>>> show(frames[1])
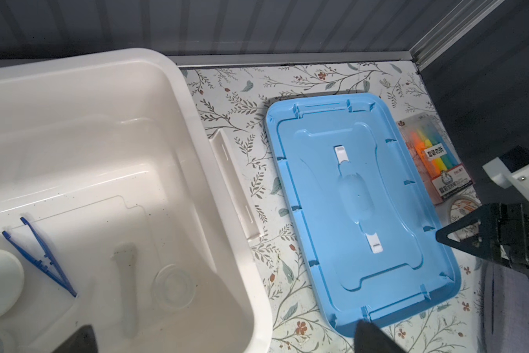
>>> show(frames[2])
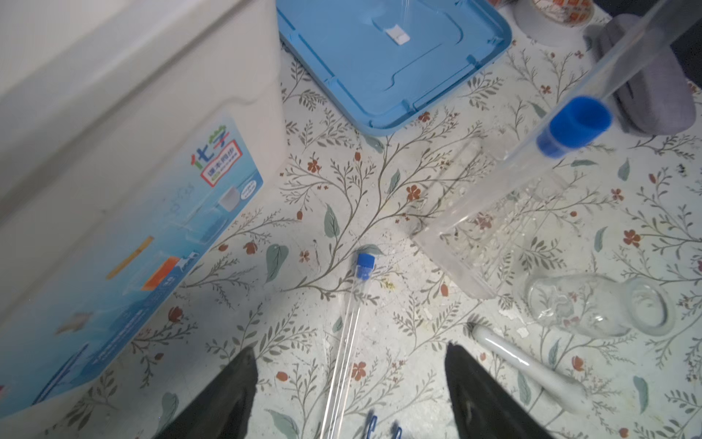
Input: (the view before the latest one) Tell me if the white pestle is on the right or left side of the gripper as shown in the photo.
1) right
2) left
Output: 2
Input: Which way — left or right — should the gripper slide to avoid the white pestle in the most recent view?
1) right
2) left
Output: 2
